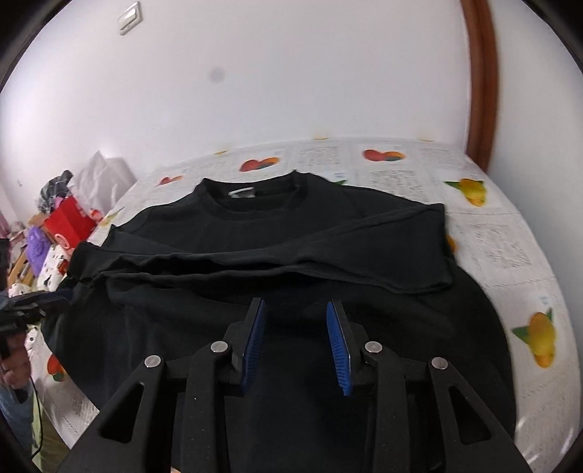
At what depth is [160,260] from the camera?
208 mm

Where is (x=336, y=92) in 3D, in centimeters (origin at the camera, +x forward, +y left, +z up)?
(39.8, -8.9, 33.0)

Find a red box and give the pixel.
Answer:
[69, 222]

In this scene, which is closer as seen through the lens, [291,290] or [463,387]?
[463,387]

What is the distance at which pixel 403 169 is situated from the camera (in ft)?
1.10

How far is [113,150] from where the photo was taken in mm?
523

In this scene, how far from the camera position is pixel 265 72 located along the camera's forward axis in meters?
0.38

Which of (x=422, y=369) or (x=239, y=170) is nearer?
(x=422, y=369)

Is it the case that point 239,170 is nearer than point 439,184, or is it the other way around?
point 439,184

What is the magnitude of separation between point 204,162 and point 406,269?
51.3 cm

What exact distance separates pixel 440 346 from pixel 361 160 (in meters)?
0.34

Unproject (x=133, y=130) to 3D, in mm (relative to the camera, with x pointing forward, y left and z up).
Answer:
(481, 491, 349)

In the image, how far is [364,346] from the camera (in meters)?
0.08

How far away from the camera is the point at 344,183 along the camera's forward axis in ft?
1.07

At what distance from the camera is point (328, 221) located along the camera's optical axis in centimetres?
25.3

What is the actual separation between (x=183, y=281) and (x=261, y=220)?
0.13m

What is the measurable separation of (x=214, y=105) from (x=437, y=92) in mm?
524

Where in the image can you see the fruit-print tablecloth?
(492,247)

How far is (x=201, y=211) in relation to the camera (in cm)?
31.5
